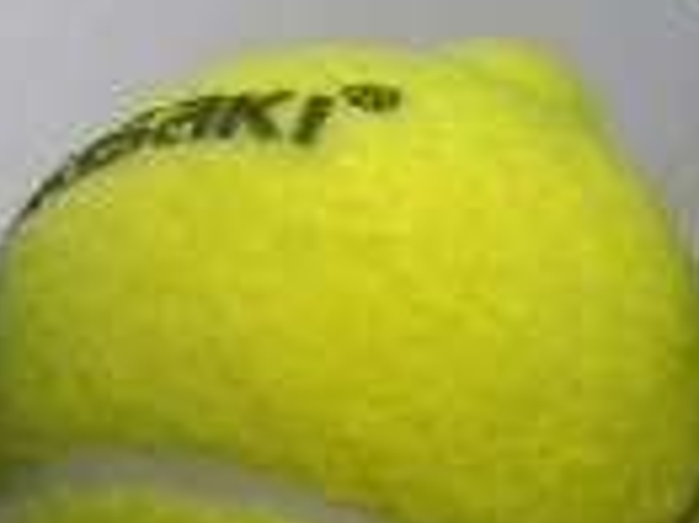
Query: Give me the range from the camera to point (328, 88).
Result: 8.8 centimeters
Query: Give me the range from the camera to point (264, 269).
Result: 7.9 centimeters
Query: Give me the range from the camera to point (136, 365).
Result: 8.0 centimeters
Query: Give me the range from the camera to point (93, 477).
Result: 8.2 centimeters
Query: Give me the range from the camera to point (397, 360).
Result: 7.7 centimeters
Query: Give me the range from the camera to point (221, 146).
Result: 8.4 centimeters
